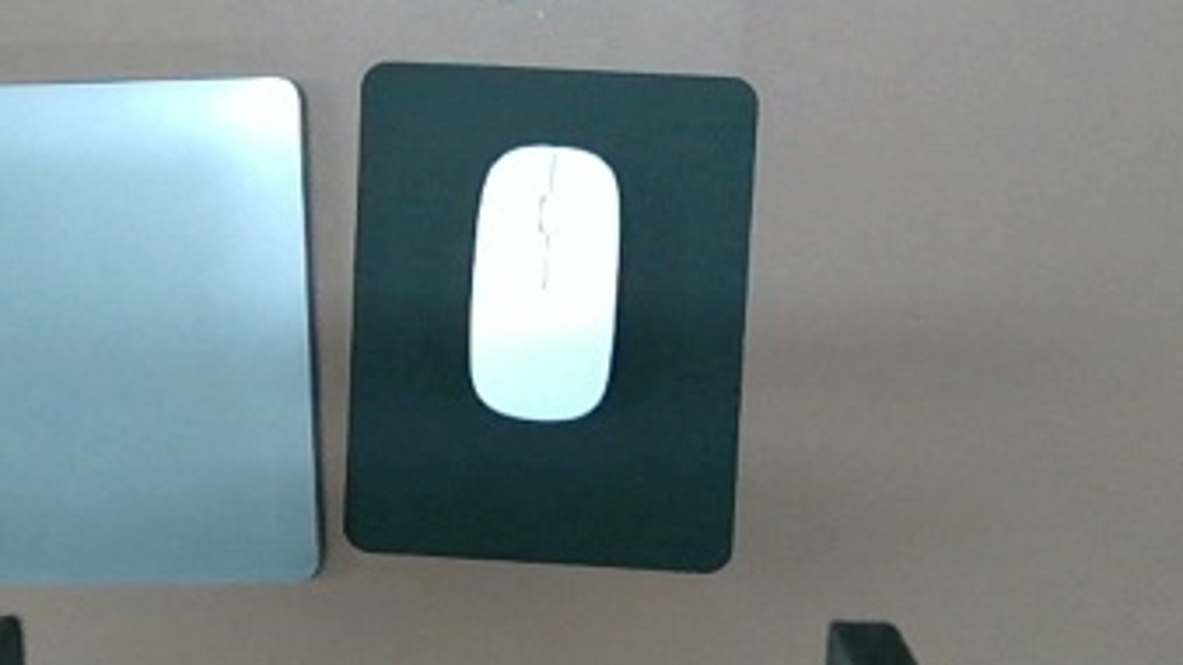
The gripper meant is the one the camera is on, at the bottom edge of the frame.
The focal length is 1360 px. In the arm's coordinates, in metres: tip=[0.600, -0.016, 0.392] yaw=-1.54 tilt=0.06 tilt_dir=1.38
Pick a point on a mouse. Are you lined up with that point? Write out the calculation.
Mouse: at (547, 239)
Spot straight below the gripper: (548, 219)
Error right in the image: about 0.000 m
Error up in the image: about -0.008 m
Image right, in the arm's axes = (cos(yaw), sin(yaw)) = (cos(-1.54), sin(-1.54)) = (0.031, -1.000)
Image up, in the arm's axes = (-sin(yaw), cos(yaw)) = (1.000, 0.031)
Move = error right * image right + error up * image up = 0.000 * (0.031, -1.000) + (-0.008) * (1.000, 0.031) = (-0.008, 0.000) m
Goal = tip + move = (0.600, -0.016) + (-0.008, 0.000) = (0.592, -0.016) m
Length of the move = sqrt((-0.008)^2 + 0.000^2) = 0.008 m
Lined up (within 0.02 m)? 0.008 < 0.02, so yes
